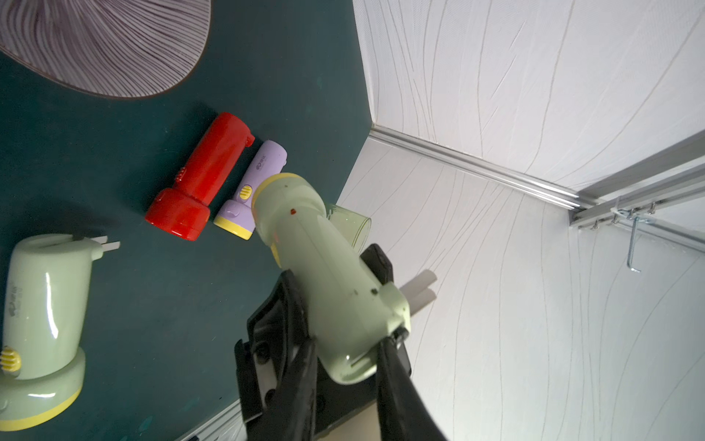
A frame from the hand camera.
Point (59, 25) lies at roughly 5.2 inches from the camera.
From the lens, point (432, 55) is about 17.5 inches away.
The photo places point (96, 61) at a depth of 5.5 inches.
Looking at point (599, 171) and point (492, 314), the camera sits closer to point (599, 171).
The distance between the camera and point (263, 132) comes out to 12.8 inches.
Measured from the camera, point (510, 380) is 21.5 inches away.
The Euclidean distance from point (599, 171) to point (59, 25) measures 29.7 inches.
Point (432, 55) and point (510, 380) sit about 25.7 inches from each other.
